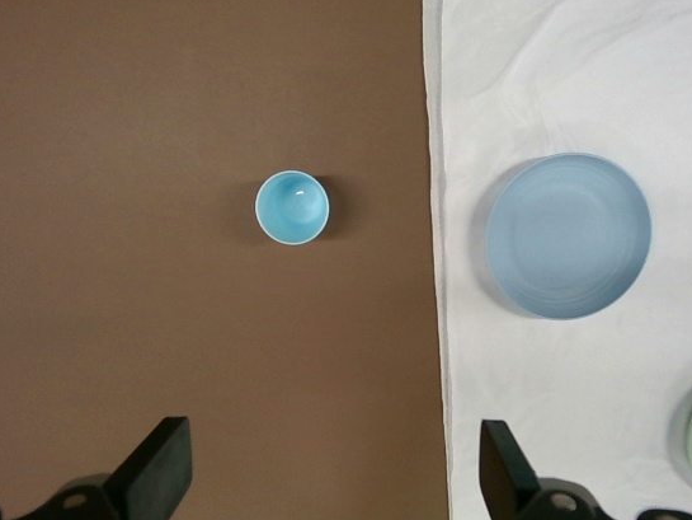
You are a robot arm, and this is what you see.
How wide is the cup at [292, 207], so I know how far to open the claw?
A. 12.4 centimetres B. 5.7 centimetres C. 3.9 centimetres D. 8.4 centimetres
D
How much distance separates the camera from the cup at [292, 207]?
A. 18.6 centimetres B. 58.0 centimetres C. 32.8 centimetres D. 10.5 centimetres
B
